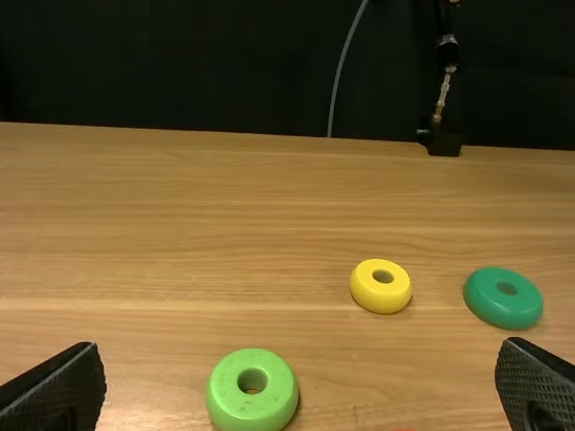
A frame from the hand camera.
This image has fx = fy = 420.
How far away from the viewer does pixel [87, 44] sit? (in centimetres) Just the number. 61.2
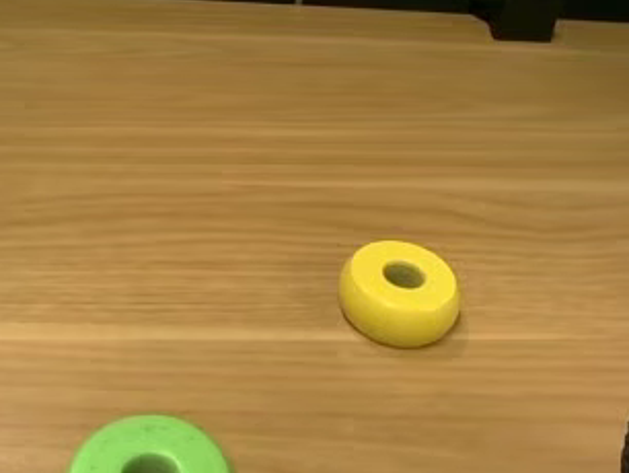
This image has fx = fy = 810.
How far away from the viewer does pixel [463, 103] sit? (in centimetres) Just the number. 50.7
